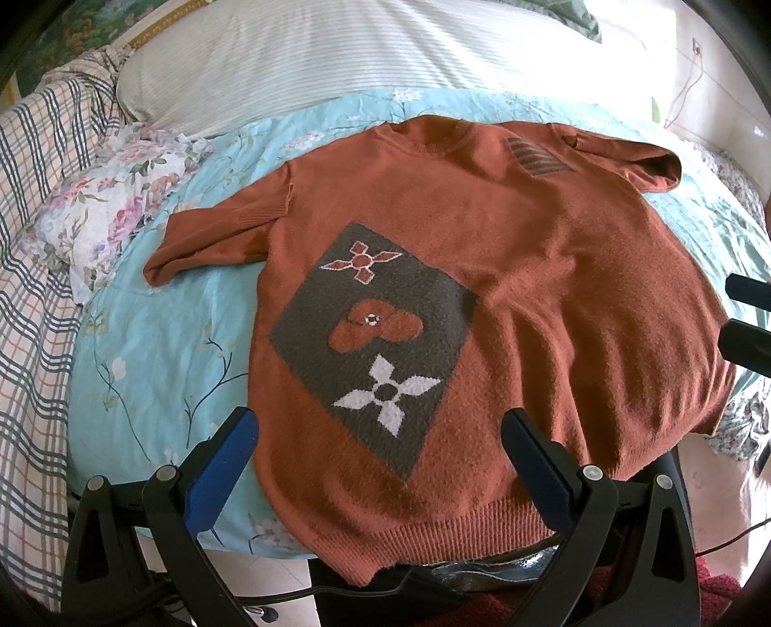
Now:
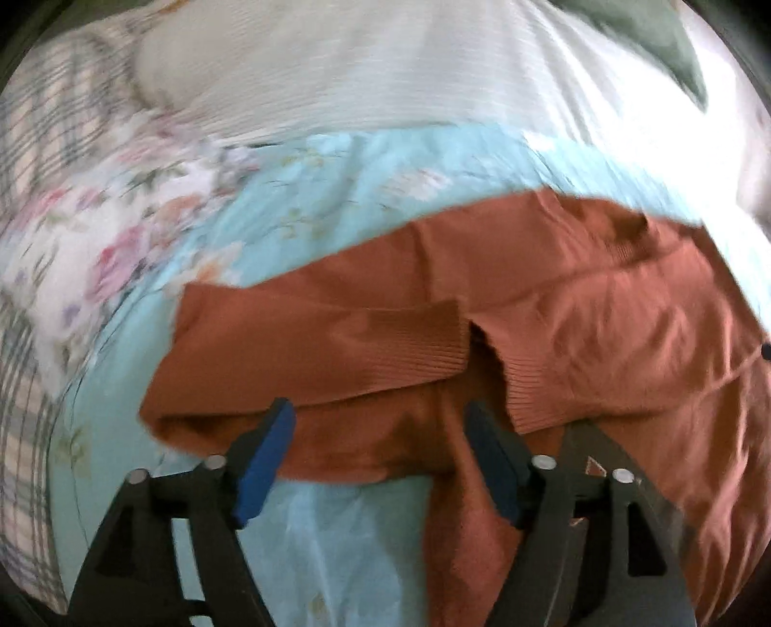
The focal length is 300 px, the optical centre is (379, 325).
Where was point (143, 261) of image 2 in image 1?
[143, 216]
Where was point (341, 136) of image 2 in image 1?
[266, 121]
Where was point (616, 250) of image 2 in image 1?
[436, 148]
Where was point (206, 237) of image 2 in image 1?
[181, 196]
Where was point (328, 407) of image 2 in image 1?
[228, 238]
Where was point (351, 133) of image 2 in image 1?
[272, 118]
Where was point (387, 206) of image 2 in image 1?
[281, 157]
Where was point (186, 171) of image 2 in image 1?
[166, 160]
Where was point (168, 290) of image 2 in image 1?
[160, 226]
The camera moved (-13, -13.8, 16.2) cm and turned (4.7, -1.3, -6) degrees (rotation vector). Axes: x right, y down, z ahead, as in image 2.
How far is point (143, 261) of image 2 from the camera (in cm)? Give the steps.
In image 1: (143, 216)
Lens distortion: too large to triangulate
Depth ≈ 26.9 cm
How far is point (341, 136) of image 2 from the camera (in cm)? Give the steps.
In image 1: (266, 121)
Lens distortion: too large to triangulate
Depth ≈ 37.4 cm
